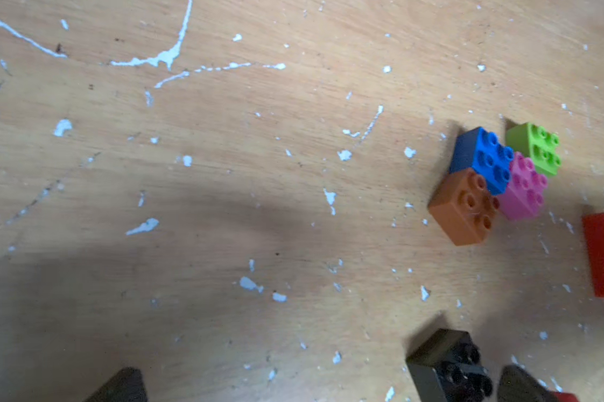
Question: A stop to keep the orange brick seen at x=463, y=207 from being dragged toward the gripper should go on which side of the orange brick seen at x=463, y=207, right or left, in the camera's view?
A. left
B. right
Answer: A.

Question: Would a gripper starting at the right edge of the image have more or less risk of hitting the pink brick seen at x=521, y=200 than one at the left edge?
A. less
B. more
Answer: B.

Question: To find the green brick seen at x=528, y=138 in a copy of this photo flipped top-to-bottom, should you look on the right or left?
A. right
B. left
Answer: A.

